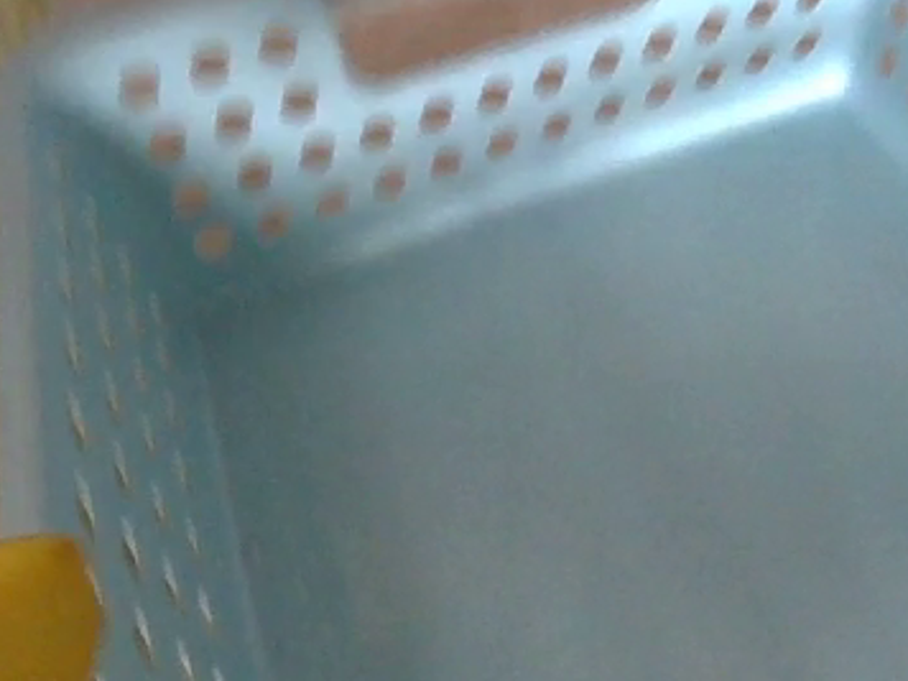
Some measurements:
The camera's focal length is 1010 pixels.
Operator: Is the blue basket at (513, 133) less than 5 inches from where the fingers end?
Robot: No.
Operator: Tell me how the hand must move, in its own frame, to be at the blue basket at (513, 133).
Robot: 0.5 inches to the left, 0.9 inches down and 6.8 inches forward.
